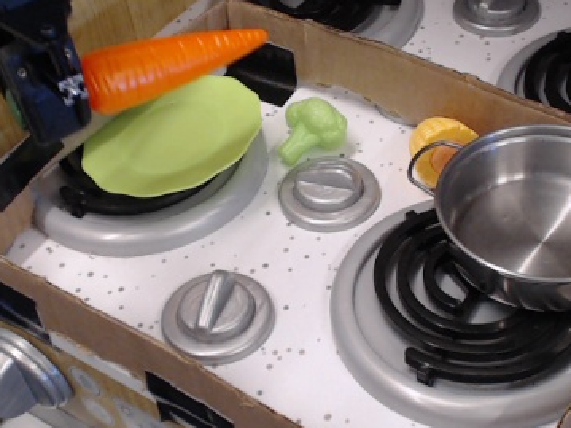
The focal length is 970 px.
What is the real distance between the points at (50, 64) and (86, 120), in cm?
4.4
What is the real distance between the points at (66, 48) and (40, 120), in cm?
3.3
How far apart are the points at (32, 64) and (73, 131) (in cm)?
4.5
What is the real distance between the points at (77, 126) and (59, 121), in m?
0.009
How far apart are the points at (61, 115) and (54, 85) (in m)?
0.045
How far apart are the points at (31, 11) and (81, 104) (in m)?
0.050
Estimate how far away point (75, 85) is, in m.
0.379
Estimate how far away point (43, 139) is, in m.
0.417
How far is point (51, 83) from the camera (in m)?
0.381
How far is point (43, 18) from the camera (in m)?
0.377
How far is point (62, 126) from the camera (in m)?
0.424
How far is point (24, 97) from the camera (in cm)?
39.6
